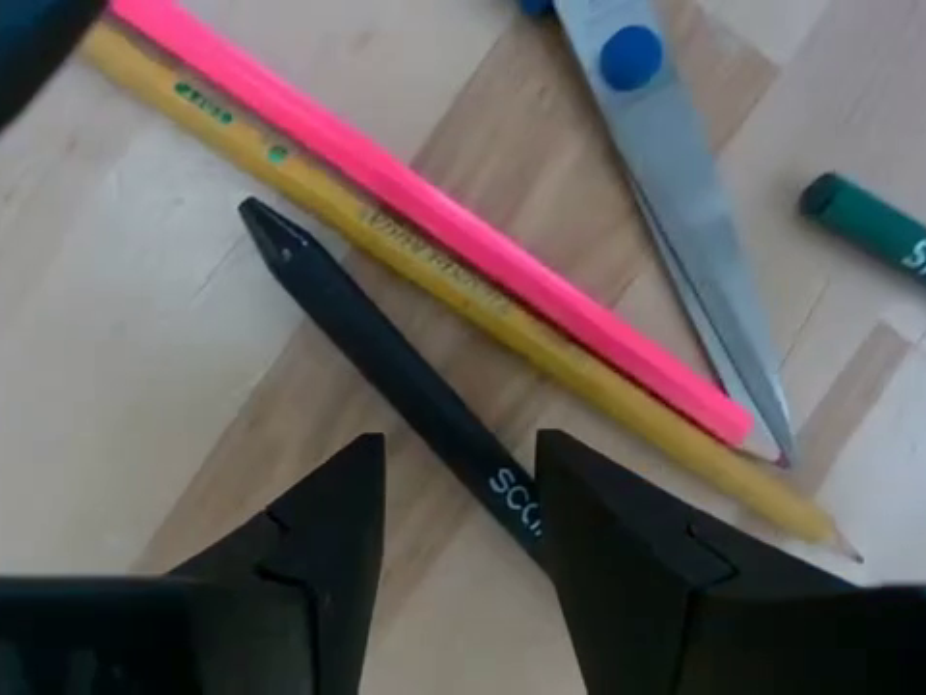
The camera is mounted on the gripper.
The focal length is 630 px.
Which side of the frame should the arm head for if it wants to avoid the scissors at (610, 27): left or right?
left
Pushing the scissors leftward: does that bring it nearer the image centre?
yes
